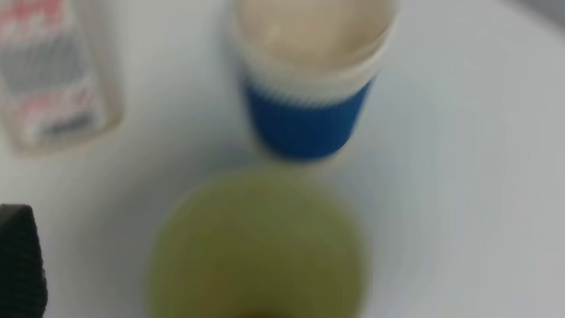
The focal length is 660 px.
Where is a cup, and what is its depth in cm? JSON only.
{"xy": [314, 0], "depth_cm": 34.7}
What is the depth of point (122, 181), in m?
0.360
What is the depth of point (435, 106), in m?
0.400
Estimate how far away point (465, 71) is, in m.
0.420
